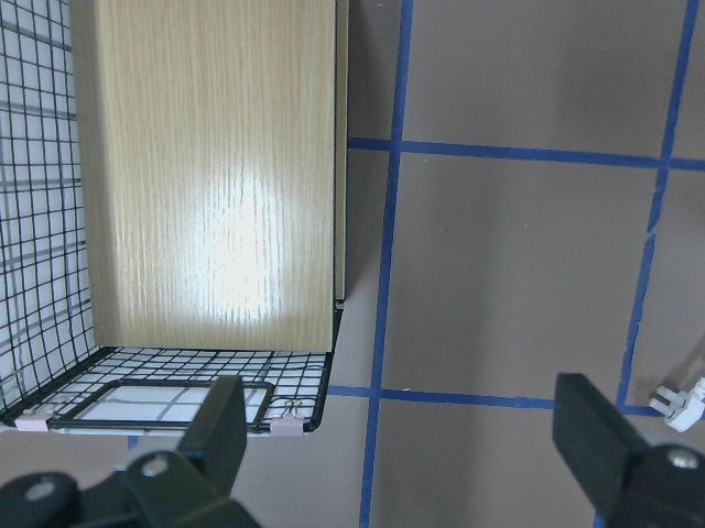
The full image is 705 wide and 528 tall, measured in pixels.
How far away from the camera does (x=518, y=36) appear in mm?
451

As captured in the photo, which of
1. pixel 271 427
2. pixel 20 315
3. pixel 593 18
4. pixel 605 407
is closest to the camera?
pixel 605 407

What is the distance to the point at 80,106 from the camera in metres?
0.40

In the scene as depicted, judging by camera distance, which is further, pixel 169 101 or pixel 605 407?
pixel 169 101

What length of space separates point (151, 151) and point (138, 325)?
14.2 centimetres

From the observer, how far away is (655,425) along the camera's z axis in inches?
19.25

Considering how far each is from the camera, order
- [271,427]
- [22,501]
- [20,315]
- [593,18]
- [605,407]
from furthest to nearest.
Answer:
[593,18], [20,315], [271,427], [605,407], [22,501]

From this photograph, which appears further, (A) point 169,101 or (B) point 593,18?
(B) point 593,18

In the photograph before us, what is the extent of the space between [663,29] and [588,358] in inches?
11.99

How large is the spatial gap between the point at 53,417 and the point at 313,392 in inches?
6.89

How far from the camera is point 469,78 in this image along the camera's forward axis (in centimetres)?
45.6

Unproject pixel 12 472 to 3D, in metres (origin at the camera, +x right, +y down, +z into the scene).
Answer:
(-0.350, 0.213, 0.514)

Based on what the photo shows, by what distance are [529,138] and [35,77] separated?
1.339 ft

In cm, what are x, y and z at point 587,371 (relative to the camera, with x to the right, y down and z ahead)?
(21.9, 10.3, 48.5)

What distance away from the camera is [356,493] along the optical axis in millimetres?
504

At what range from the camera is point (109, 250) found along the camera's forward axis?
413 millimetres

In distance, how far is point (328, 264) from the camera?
41.9 centimetres

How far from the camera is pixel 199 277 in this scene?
0.41 m

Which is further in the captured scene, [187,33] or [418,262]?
[418,262]

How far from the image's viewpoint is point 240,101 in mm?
395

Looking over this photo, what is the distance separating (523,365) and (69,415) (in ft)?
1.25

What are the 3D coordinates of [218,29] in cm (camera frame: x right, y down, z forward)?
(-10.6, -17.9, 38.8)

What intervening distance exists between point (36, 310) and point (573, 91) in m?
0.48
